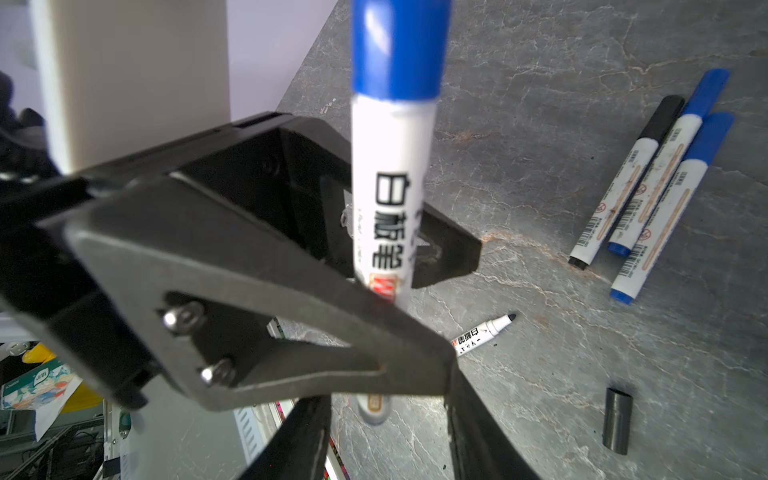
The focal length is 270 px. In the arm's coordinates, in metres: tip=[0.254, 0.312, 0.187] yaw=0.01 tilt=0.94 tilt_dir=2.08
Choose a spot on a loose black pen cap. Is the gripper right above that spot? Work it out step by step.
Loose black pen cap: at (618, 419)
Spot straight below the gripper: (385, 384)
Error right in the image ≈ 0.075 m
Error up in the image ≈ -0.038 m
Image right, in the arm's axes = (cos(yaw), sin(yaw)) = (cos(0.01), sin(0.01)) = (1.000, 0.010)
Image up, in the arm's axes = (-sin(yaw), cos(yaw)) = (-0.010, 1.000)
Move = error right * image right + error up * image up = 0.075 * (1.000, 0.010) + (-0.038) * (-0.010, 1.000) = (0.075, -0.037) m
Target = tip + move = (0.254, 0.312) + (0.075, -0.037) = (0.329, 0.275) m
Distance to move = sqrt(0.075^2 + (-0.037)^2) = 0.084 m
Lined up (within 0.02 m)? 0.084 >= 0.02, so no
